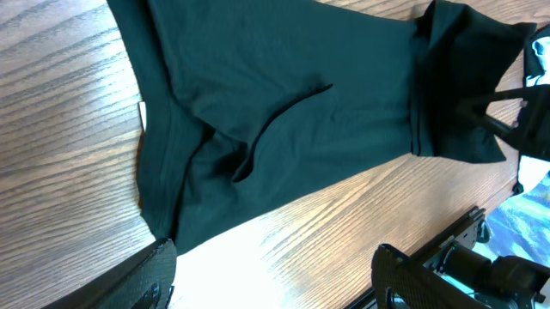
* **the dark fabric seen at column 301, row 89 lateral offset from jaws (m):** right by 0.027
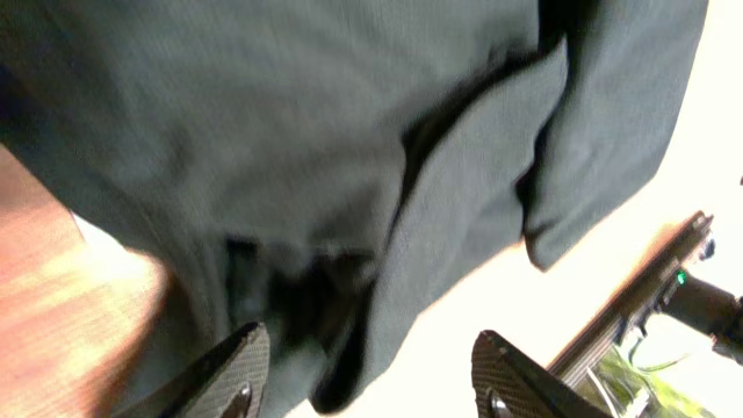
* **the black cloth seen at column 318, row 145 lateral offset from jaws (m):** left by 0.015
